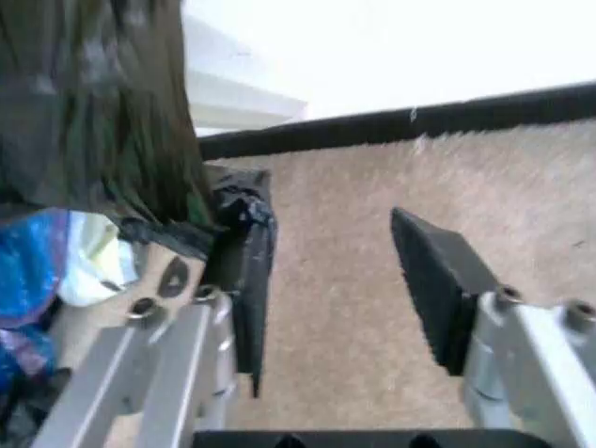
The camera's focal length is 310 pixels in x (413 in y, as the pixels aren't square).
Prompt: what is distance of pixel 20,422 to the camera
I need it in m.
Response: 0.494m.

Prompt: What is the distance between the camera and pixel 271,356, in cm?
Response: 46.2cm.

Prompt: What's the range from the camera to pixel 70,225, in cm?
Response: 54.4cm.

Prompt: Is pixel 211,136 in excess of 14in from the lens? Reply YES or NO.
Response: YES.

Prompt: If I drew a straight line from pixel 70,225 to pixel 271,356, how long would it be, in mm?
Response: 409mm.

